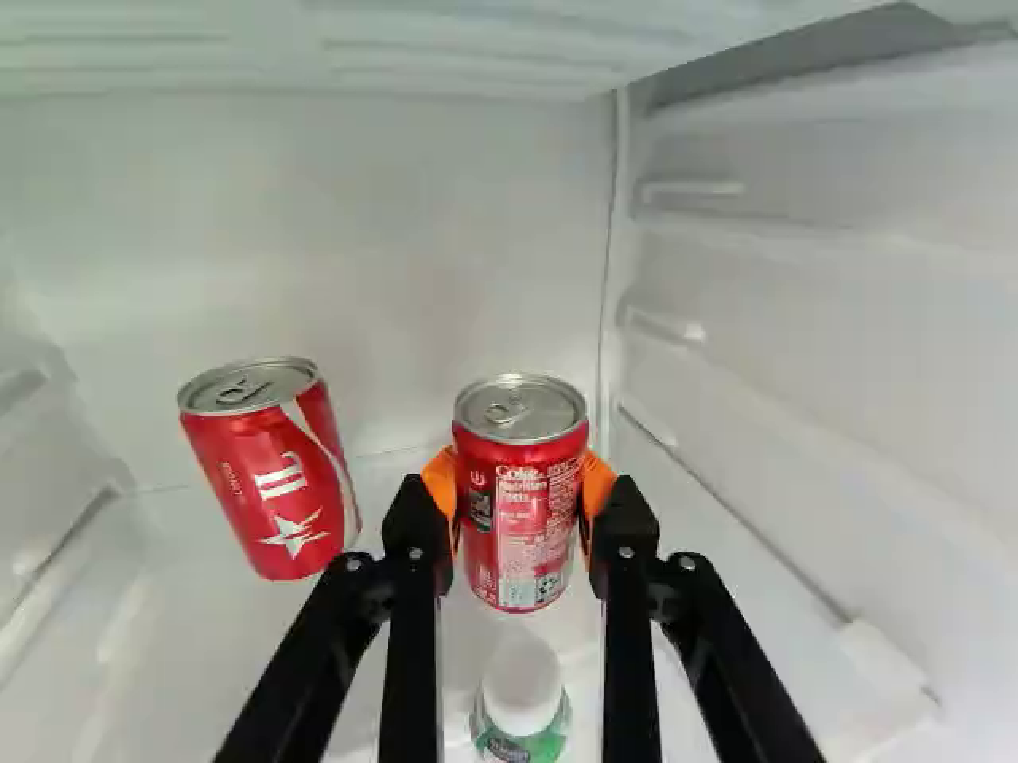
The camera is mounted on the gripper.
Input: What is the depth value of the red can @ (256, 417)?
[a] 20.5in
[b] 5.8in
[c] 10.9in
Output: b
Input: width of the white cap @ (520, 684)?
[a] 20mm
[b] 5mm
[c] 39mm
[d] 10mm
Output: c
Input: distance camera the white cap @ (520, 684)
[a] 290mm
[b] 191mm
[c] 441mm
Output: b
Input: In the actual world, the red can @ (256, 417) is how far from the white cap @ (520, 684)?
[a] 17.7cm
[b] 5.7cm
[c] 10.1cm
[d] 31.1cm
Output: a
